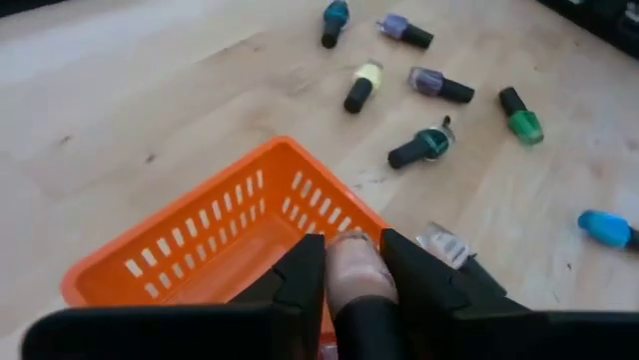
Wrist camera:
The pale pink nail polish bottle located at (351, 269) sits 1.0 inches from the gripper's fingertips.
